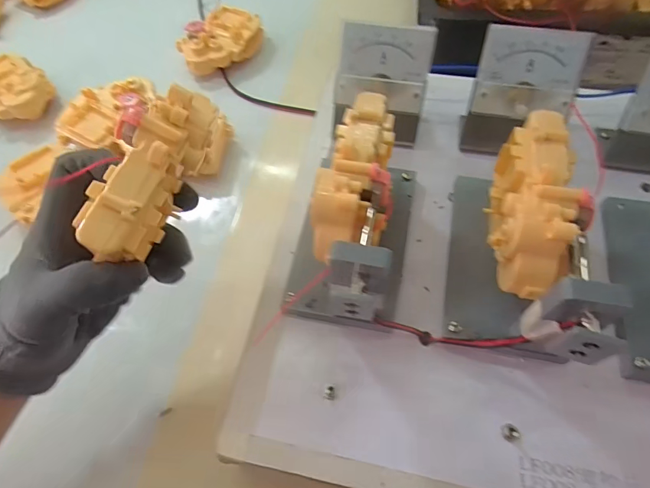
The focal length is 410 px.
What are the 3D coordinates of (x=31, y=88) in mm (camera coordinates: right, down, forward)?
(-305, -162, 429)

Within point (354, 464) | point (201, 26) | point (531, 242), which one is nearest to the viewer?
point (531, 242)

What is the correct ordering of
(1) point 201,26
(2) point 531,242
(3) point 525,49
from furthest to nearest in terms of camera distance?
(1) point 201,26 → (3) point 525,49 → (2) point 531,242

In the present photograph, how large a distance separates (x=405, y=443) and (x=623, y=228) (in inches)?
7.86

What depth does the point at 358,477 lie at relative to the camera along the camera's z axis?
21.4 centimetres

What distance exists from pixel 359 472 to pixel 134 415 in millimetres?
180

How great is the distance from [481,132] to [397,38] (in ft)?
0.297

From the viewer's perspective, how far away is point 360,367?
23.8 cm

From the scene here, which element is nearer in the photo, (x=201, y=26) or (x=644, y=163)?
(x=644, y=163)

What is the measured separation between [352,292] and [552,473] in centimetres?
14.2

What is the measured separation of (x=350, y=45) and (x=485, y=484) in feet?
0.911

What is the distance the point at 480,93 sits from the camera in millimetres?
284

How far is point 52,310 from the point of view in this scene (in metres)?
0.188

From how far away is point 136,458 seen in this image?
0.289m

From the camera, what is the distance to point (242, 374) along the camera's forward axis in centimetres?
24.3

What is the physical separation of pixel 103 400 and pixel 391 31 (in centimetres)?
32.8

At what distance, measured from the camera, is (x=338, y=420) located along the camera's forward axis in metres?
0.228

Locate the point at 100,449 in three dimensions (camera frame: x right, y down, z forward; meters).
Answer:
(-0.156, 0.143, 0.288)

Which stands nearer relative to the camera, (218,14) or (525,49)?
(525,49)

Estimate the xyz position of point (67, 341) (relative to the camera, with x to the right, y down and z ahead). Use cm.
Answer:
(-14.2, 5.4, 22.8)

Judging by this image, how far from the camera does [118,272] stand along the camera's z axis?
0.195 meters

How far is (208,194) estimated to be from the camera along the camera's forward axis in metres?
0.394
